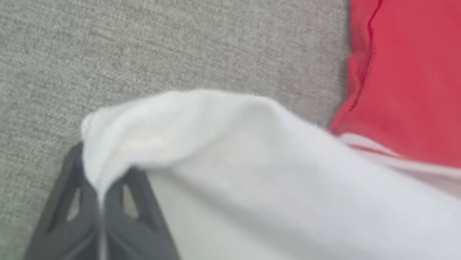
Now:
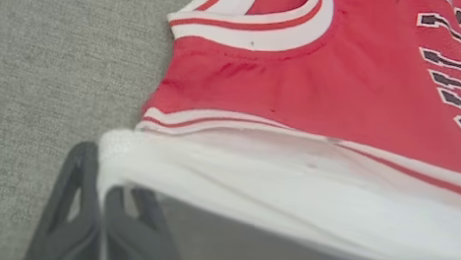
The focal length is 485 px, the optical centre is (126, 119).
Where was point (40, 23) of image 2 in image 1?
out of view
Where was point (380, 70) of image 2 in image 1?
out of view
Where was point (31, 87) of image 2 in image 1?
[0, 86]
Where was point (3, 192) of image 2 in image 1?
out of view
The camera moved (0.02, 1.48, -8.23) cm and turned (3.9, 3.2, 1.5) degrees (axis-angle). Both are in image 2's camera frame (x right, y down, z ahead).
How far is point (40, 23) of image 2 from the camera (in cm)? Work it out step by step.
In image 1: out of view, so can't triangulate
Estimated depth: about 22.5 cm
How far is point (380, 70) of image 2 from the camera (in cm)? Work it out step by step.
In image 1: out of view, so can't triangulate
Estimated depth: about 26.4 cm
